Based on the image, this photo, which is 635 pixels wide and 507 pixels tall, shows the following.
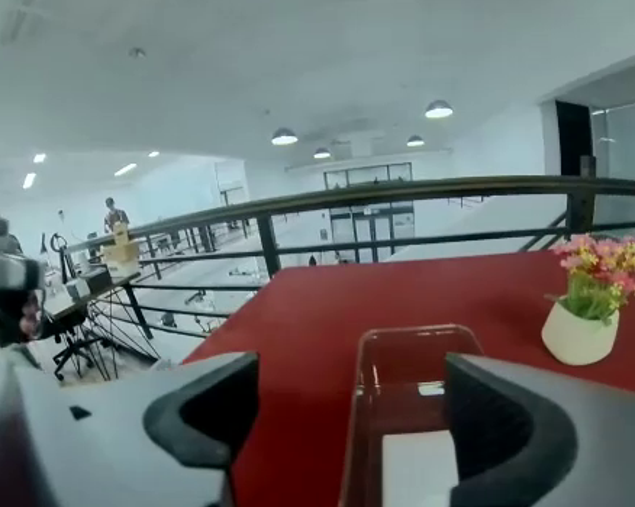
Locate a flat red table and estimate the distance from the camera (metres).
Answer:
(295, 348), 0.411 metres

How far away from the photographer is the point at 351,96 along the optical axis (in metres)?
4.34

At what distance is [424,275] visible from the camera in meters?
0.61

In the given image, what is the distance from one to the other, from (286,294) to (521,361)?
590 millimetres

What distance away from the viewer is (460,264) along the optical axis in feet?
2.06

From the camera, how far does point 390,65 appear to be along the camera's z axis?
130.59 inches

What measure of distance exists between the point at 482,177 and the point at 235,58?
165.42 inches

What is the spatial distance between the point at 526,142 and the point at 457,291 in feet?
13.48

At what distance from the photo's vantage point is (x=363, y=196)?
0.80 metres

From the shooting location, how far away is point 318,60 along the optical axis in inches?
125.92

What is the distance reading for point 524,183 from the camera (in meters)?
0.61

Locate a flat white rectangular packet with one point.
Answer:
(418,485)

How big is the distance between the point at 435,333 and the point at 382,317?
0.21 meters

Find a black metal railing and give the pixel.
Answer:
[389,194]

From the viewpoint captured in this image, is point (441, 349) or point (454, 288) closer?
point (441, 349)

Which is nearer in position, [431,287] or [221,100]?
[431,287]

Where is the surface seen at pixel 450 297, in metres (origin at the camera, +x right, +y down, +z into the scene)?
(0.317, 0.109, 0.462)

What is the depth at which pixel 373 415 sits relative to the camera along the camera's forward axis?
23.4 centimetres

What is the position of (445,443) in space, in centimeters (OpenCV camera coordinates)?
(13.2, 21.1, 16.8)

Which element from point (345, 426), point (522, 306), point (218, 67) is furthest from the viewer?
point (218, 67)
